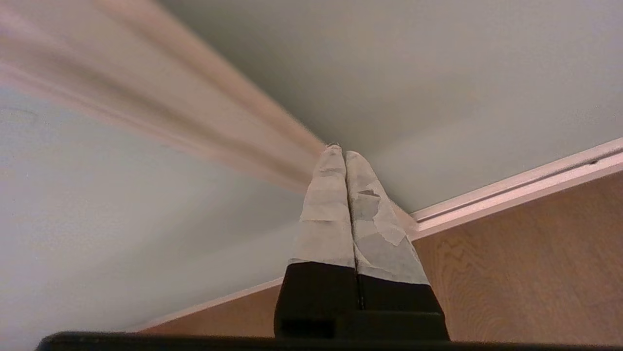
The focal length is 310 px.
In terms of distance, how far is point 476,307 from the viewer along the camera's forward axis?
70.9 centimetres

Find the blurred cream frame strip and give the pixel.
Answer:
[194,103]

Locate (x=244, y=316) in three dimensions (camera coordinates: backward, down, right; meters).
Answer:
(-0.904, 0.403, -0.198)

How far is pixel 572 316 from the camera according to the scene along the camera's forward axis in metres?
0.65

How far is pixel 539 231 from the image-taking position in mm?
705

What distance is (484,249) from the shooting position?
2.405 ft

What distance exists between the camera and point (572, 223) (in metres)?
0.69

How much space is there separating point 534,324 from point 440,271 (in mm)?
211

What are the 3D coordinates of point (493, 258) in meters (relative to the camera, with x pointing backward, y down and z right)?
(-0.722, 0.187, 0.423)

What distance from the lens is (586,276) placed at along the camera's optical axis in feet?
2.15

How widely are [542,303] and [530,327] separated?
59 millimetres

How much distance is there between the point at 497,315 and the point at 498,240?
0.17 metres

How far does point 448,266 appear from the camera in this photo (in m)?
0.75

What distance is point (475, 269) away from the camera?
2.389 ft

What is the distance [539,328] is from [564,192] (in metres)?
0.31
